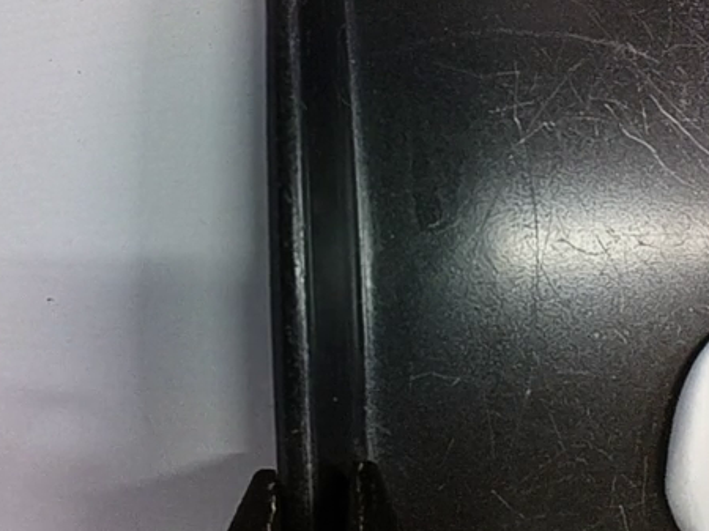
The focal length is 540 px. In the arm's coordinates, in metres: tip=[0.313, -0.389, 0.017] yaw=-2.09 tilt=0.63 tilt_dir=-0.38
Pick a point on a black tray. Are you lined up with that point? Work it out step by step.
Black tray: at (552, 112)
Where the gripper would land if lowered vertically: (317, 476)
Gap right in the picture ~ 0.053 m
Gap up in the picture ~ 0.076 m
Picture right, in the arm's axes = (cos(yaw), sin(yaw)) = (cos(-2.09), sin(-2.09)) = (-0.496, -0.868)
Picture up, in the arm's axes = (-sin(yaw), cos(yaw)) = (0.868, -0.496)
Move = gap right * picture right + gap up * picture up = 0.053 * (-0.496, -0.868) + 0.076 * (0.868, -0.496) = (0.040, -0.084) m
Target = tip + move = (0.313, -0.389) + (0.040, -0.084) = (0.353, -0.473) m
Distance to move = sqrt(0.040**2 + (-0.084)**2) = 0.093 m
Lined up (within 0.02 m)? 0.093 >= 0.02, so no
